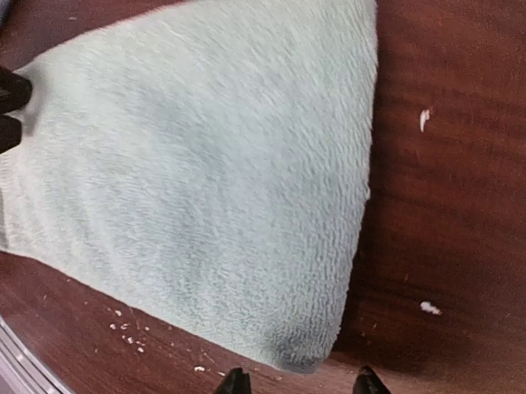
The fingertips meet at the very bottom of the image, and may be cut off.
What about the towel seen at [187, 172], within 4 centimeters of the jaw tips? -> no
